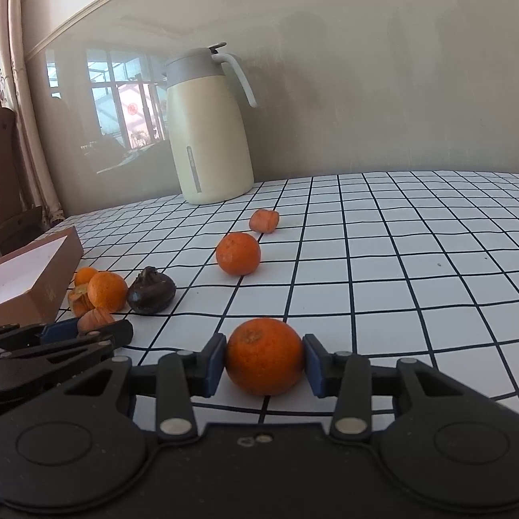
the small orange fruit seen at [237, 251] grip opening (centimeters) = 3.9
measured depth of the small orange fruit seen at [237, 251] (centimeters) = 24.9
